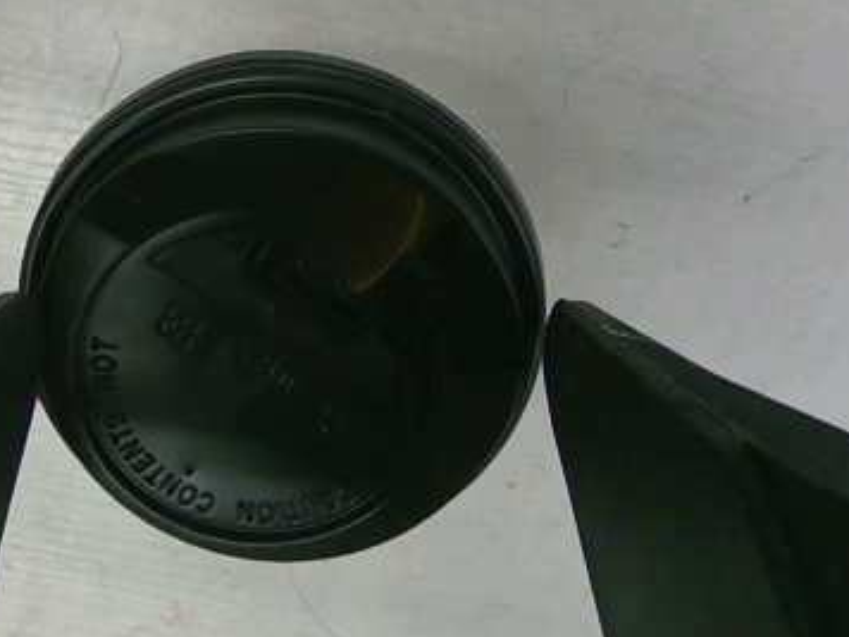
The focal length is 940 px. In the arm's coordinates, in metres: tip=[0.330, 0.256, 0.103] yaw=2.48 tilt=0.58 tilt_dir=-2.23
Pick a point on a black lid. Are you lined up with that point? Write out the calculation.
Black lid: at (282, 268)
Where the gripper would land: (289, 317)
Offset right in the picture ≈ 0.000 m
Offset up in the picture ≈ 0.010 m
Picture right, in the arm's axes = (cos(yaw), sin(yaw)) = (cos(2.48), sin(2.48)) = (-0.789, 0.614)
Picture up, in the arm's axes = (-sin(yaw), cos(yaw)) = (-0.614, -0.789)
Move = offset right · picture right + offset up · picture up = 0.000 · (-0.789, 0.614) + 0.010 · (-0.614, -0.789) = (-0.006, -0.008) m
New position = tip + move = (0.330, 0.256) + (-0.006, -0.008) = (0.324, 0.248) m
Distance to move = √((-0.006)² + (-0.008)²) = 0.010 m
Lined up (within 0.02 m)? 0.010 < 0.02, so yes
